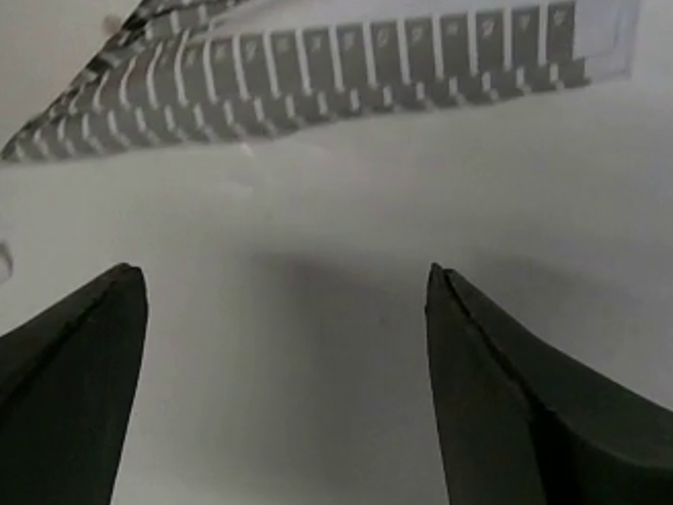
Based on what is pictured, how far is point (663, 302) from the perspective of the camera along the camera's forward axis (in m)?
0.205

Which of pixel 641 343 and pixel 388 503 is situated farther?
pixel 388 503

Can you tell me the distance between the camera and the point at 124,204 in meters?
0.222

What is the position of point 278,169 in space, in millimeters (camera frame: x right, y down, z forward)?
(-16, -22, 213)

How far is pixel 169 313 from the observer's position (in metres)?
0.227

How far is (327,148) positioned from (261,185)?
0.067ft

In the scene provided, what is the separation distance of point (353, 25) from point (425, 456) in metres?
0.117

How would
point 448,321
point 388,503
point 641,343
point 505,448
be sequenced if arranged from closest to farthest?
point 505,448 < point 448,321 < point 641,343 < point 388,503

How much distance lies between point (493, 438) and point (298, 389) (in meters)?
0.130

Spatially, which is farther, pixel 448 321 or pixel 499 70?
pixel 499 70

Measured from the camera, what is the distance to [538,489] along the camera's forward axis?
0.080 metres

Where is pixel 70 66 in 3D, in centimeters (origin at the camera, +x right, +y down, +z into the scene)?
(-7.3, -5.1, 21.7)

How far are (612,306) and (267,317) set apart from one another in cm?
9.0

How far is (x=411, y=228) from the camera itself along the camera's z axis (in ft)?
0.691

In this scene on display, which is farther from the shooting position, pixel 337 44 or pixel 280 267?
pixel 280 267

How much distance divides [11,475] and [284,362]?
139 millimetres

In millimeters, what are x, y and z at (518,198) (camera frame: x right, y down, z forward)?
(46, -14, 205)

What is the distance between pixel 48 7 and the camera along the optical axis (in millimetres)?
214

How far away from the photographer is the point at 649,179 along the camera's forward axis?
0.652 feet

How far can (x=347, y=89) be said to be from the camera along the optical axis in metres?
0.193

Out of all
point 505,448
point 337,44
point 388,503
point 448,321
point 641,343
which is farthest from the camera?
point 388,503

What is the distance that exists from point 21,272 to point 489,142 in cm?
13.7

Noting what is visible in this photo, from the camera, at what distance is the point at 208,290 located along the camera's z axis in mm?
223
